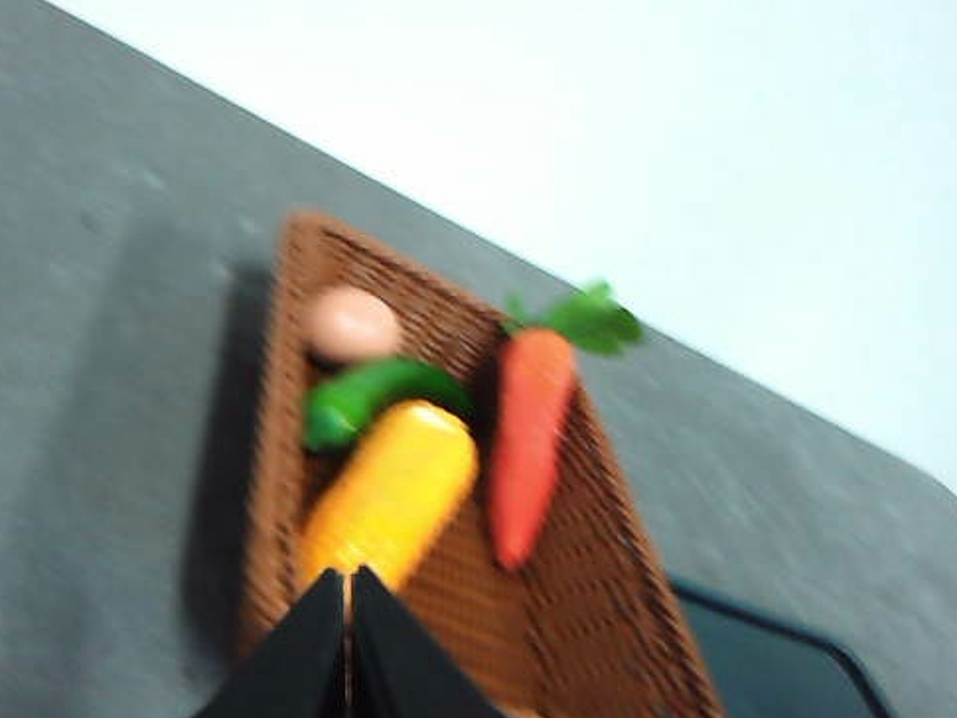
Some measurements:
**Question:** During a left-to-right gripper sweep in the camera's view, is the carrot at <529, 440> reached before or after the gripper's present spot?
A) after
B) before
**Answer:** A

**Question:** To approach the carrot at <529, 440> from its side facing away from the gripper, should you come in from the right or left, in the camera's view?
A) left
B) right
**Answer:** B

